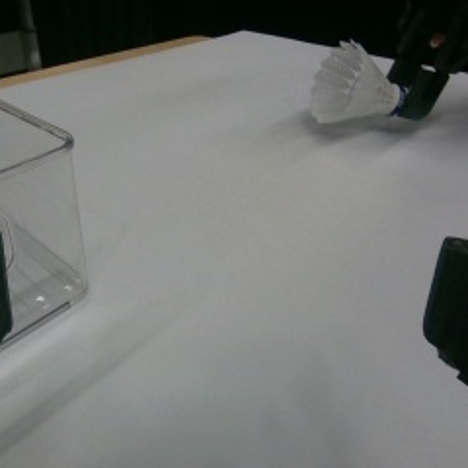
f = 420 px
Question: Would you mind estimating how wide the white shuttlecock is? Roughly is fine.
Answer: 6 cm

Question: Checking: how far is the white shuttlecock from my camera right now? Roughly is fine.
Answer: 34 cm

